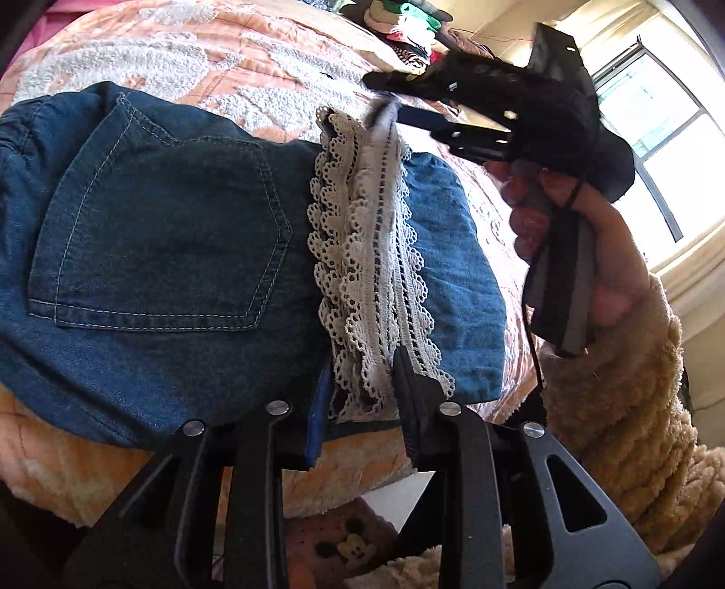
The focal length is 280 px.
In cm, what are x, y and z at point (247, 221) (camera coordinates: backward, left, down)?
(-12.4, 5.5, -3.3)

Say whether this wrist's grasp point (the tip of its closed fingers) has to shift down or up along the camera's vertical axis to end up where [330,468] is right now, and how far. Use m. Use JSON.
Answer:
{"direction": "down", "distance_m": 0.064}

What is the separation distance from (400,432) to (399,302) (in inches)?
3.50

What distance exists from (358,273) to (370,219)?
3.1cm

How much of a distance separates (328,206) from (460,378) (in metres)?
0.130

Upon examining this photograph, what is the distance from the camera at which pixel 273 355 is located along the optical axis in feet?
0.359

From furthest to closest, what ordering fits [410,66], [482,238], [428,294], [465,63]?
[410,66], [482,238], [428,294], [465,63]

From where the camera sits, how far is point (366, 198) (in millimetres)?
142

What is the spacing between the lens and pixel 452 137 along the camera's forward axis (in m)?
0.179

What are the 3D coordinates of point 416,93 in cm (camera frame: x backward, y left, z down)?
(-14.0, -3.4, -12.2)

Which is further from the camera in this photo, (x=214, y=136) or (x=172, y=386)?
(x=214, y=136)

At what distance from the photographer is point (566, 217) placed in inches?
4.81

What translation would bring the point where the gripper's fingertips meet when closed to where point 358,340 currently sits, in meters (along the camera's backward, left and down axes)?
(0.016, 0.001, -0.014)

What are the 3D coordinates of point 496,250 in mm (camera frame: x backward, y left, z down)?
(-330, -174, -51)

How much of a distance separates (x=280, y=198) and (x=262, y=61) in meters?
0.245

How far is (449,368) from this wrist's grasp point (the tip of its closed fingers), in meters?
0.064

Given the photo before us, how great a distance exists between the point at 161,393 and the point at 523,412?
1.182 ft

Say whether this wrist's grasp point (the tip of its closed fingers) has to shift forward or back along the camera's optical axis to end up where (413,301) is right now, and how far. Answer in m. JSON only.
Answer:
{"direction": "forward", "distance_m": 0.022}

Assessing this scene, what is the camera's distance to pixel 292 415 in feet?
0.248

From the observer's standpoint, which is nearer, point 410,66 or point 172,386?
point 172,386

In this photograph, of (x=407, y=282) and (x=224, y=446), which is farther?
(x=407, y=282)

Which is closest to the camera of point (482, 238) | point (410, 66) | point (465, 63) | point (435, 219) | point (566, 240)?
point (465, 63)

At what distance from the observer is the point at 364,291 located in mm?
126

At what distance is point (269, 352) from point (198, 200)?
0.248 ft

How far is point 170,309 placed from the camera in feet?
0.286

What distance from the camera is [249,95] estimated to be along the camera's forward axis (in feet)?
0.626

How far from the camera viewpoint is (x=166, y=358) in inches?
3.13
